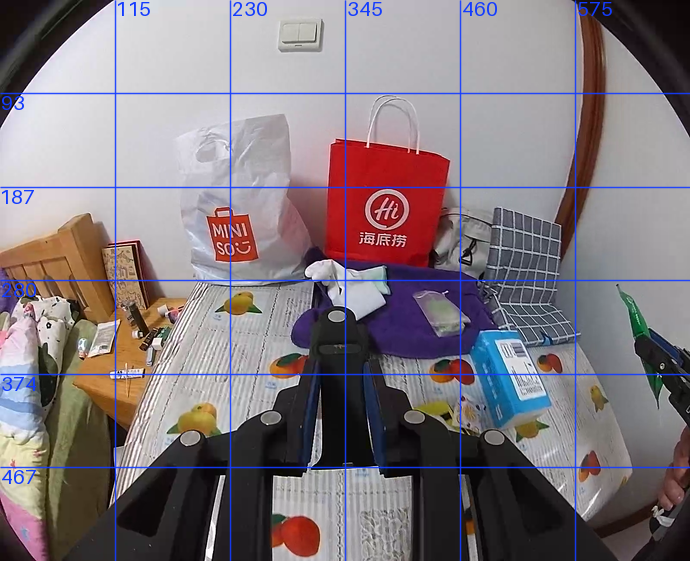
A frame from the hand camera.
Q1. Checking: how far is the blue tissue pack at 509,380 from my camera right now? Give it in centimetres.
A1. 31.8 cm

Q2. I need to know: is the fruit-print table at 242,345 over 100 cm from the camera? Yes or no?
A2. No

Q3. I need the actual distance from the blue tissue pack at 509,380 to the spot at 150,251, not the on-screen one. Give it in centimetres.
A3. 90.8 cm

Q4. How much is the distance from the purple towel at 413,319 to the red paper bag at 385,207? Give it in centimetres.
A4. 21.9 cm

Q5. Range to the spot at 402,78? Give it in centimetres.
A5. 40.7 cm

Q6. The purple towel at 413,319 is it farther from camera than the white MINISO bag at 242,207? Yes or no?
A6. Yes

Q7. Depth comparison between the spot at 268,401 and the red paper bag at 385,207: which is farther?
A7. The red paper bag at 385,207

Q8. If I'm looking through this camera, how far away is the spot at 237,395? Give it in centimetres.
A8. 33.7 cm

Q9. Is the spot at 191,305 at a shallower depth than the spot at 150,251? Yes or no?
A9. Yes

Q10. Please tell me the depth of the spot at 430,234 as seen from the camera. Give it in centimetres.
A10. 52.1 cm

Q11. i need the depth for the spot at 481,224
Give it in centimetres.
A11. 51.1 cm

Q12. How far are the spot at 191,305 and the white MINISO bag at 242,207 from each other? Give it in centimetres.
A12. 22.3 cm

